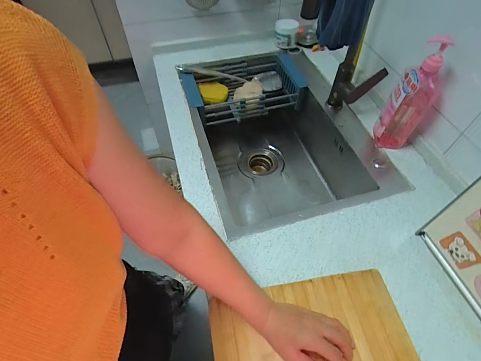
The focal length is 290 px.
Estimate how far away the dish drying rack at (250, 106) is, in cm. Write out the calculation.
Edge pixels: (185, 97), (307, 80)
True size ≈ 40.9 cm
Size in the image = √((307 − 185)² + (97 − 80)²) = 123 px
Depth = focal length × true size ÷ size in the image = 290 × 40.9 ÷ 123 = 96.4 cm
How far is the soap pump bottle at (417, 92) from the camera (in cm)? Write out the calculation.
Edge pixels: (450, 37), (379, 147)
True size ≈ 29.6 cm
Size in the image = √((450 − 379)² + (147 − 37)²) = 131 px
Depth = focal length × true size ÷ size in the image = 290 × 29.6 ÷ 131 = 65.5 cm
